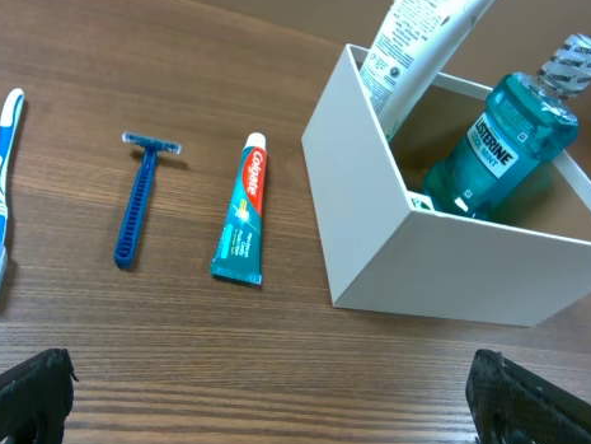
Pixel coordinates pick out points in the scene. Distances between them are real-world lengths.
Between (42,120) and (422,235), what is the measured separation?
287 millimetres

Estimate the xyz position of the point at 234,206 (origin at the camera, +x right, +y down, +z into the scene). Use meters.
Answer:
(-0.044, -0.011, 0.297)

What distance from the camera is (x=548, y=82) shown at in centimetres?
30.6

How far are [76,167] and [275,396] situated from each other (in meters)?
0.208

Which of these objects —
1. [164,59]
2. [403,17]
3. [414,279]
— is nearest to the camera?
[414,279]

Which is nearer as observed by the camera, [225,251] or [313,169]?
[225,251]

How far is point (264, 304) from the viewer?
270 millimetres

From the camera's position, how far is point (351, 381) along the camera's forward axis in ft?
0.843

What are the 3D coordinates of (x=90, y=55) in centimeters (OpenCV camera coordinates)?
(-19.4, -15.8, 38.0)

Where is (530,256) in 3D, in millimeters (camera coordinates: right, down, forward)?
(145, 21, 262)

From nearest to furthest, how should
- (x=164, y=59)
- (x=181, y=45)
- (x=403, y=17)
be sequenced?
1. (x=403, y=17)
2. (x=164, y=59)
3. (x=181, y=45)

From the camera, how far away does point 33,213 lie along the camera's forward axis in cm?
25.1

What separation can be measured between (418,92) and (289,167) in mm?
124

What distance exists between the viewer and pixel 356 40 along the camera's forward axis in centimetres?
61.3

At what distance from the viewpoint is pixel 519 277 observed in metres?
0.282

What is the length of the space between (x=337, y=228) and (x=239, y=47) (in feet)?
0.996

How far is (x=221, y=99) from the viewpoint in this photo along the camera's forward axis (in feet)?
1.333

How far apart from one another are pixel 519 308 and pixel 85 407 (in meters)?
0.298

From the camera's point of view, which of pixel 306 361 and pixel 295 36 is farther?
pixel 295 36

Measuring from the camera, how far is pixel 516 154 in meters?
0.325

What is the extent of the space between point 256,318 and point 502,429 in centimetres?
18.9

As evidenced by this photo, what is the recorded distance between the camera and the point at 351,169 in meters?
0.289
